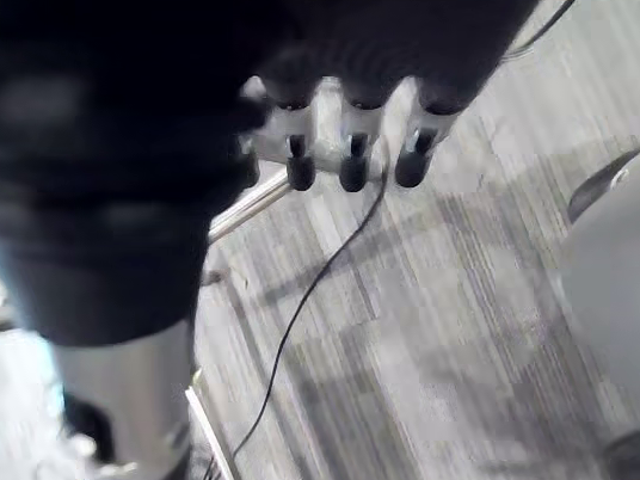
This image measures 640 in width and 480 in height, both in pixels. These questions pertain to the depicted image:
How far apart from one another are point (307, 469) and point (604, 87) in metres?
0.735

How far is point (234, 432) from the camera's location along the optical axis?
701mm

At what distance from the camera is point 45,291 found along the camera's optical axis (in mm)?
66

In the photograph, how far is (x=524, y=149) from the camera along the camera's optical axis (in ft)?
1.689

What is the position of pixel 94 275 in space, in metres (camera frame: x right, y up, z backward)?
(-0.043, -0.007, -0.066)

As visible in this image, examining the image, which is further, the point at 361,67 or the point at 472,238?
the point at 472,238

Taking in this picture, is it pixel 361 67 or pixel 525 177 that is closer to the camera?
pixel 361 67

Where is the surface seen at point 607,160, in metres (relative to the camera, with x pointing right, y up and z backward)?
(0.356, 0.097, -0.482)

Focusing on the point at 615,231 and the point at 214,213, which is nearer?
the point at 214,213

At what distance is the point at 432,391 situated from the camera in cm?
56.1

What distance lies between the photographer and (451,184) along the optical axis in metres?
0.550

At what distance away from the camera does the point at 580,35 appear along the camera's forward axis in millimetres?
489

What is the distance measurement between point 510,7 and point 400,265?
1.720ft

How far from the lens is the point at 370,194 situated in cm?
59.5

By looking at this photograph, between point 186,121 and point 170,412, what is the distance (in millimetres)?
98

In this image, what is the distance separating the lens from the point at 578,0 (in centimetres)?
48.9

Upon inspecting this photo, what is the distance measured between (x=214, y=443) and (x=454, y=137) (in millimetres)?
724

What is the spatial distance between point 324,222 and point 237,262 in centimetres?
19.6

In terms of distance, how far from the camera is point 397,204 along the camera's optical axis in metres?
0.580

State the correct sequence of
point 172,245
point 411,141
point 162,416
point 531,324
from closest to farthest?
point 172,245 < point 162,416 < point 411,141 < point 531,324

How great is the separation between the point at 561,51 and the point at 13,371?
1421 mm

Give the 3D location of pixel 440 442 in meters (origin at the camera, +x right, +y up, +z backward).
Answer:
(0.185, -0.314, -0.557)

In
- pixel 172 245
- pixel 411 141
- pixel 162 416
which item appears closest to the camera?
pixel 172 245
